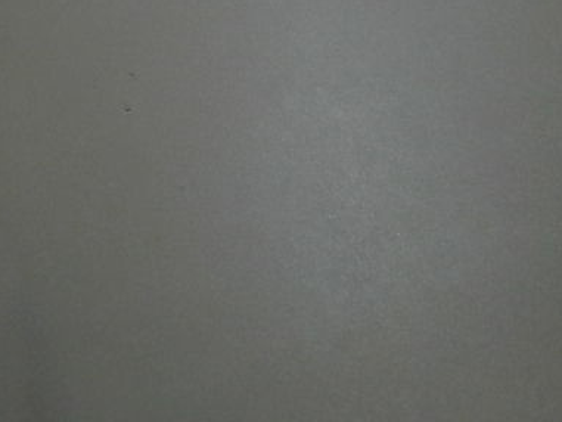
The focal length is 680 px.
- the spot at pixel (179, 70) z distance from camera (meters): 0.32
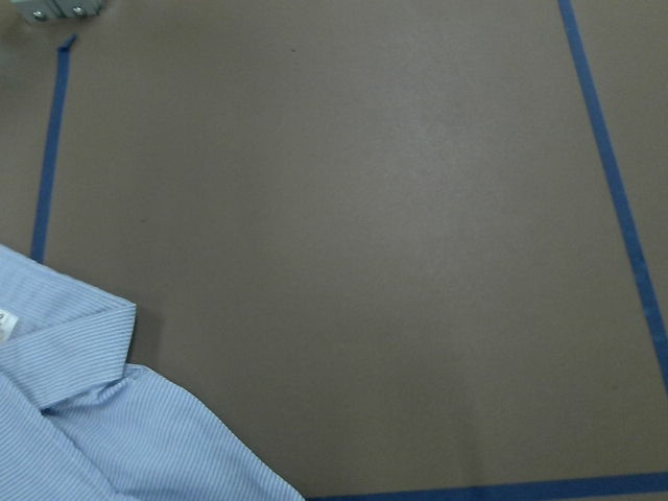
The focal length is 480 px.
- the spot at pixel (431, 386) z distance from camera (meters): 0.29
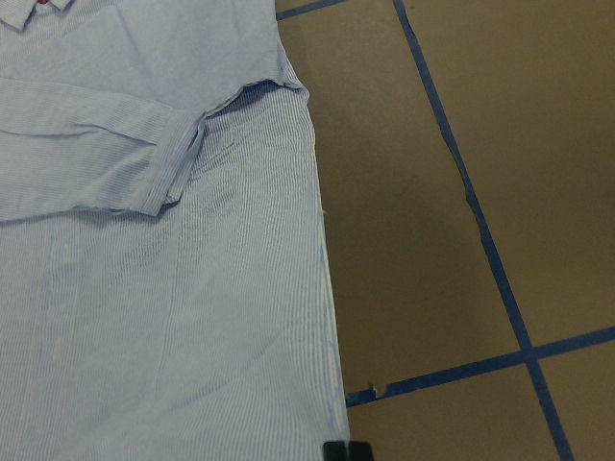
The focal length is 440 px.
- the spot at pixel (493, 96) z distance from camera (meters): 0.41
